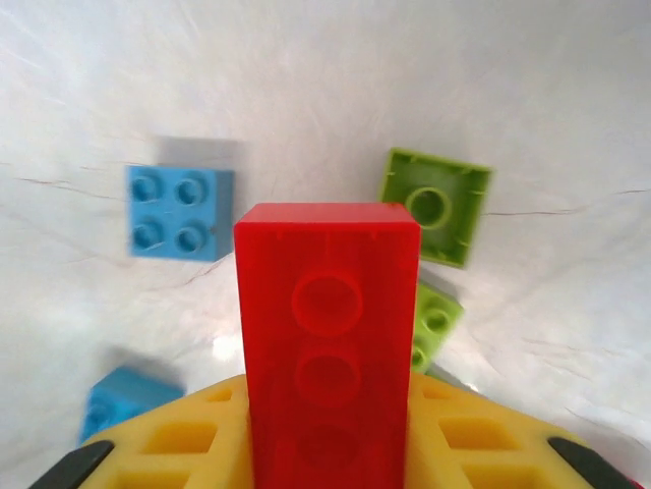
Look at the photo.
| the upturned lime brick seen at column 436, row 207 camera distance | 0.13 m |
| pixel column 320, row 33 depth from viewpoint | 0.14 m |
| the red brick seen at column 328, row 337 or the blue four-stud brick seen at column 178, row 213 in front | the red brick |
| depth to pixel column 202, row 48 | 0.14 m |
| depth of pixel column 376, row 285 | 0.06 m |
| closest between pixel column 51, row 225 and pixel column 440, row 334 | pixel column 440, row 334 |
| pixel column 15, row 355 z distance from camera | 0.18 m |
